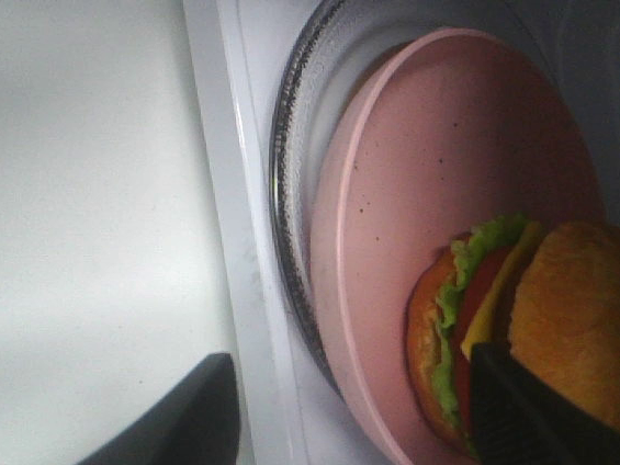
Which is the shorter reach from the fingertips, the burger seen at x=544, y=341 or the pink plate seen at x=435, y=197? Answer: burger
